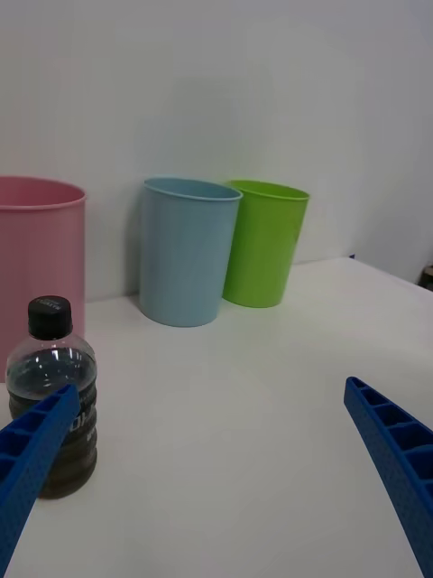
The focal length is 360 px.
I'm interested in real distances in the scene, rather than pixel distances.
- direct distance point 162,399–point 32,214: 10 inches
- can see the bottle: 1
